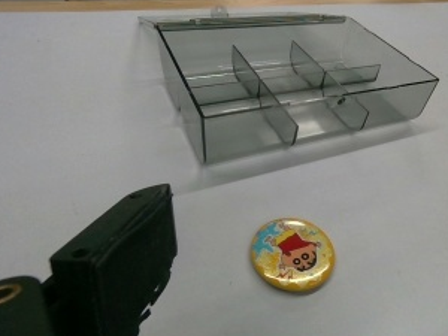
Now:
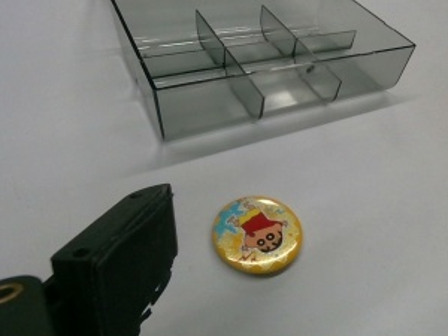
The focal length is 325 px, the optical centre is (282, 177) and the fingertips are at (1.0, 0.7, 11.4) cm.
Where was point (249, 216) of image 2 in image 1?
[284, 237]
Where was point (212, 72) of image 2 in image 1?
[247, 102]
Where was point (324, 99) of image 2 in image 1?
[351, 128]
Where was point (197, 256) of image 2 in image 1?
[237, 272]
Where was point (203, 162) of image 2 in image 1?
[240, 184]
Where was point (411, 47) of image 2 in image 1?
[434, 81]
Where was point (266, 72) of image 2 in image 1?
[299, 103]
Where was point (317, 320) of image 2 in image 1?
out of view
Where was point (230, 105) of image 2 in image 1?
[265, 132]
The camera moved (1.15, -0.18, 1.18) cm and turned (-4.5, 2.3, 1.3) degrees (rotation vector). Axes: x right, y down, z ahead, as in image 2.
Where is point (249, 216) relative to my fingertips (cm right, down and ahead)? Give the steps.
Same point in image 1: (284, 237)
Lens distortion: small
Corrected for the turn = (284, 237) rotated by (4.5, -2.3, -1.3) degrees = (272, 211)
Parallax in x = 272 - 249 = 23 px
Pixels from centre = 272 - 282 = -10 px
Depth = (focal length * move right - pixels from centre * move ahead) / parallax = (325 * 1.15 - (-10) * 1.18) / 23 = (373.75 - (-11.8)) / 23 = 385.55 / 23 = 16.8 cm
Right of the camera = (x - centre x) * depth / focal length = (249 - 282) * 16.8 / 325 = -1.7 cm
Down from the camera = (y - centre y) * depth / focal length = (216 - 177) * 16.8 / 325 = 2.0 cm
Offset = (right, down, depth) - fingertips = (-1.7, 2.0, 16.8) - (1.0, 0.7, 11.4) = (-2.7, 1.3, 5.4) cm
If I closed now, would that point be between the fingertips? no
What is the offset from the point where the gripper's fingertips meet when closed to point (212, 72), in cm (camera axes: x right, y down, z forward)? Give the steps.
Same point in image 1: (247, 102)
Lens distortion: small
Corrected for the turn = (247, 102) rotated by (4.5, -2.3, -1.3) degrees = (231, 75)
Parallax in x = 231 - 212 = 19 px
Pixels from centre = 231 - 282 = -51 px
Depth = (focal length * move right - pixels from centre * move ahead) / parallax = (325 * 1.15 - (-51) * 1.18) / 19 = (373.75 - (-60.18)) / 19 = 433.93 / 19 = 22.8 cm
Right of the camera = (x - centre x) * depth / focal length = (212 - 282) * 22.8 / 325 = -4.9 cm
Down from the camera = (y - centre y) * depth / focal length = (72 - 177) * 22.8 / 325 = -7.4 cm
Offset = (right, down, depth) - fingertips = (-4.9, -7.4, 22.8) - (1.0, 0.7, 11.4) = (-5.9, -8.1, 11.4) cm
If I closed now, would that point be between the fingertips? no
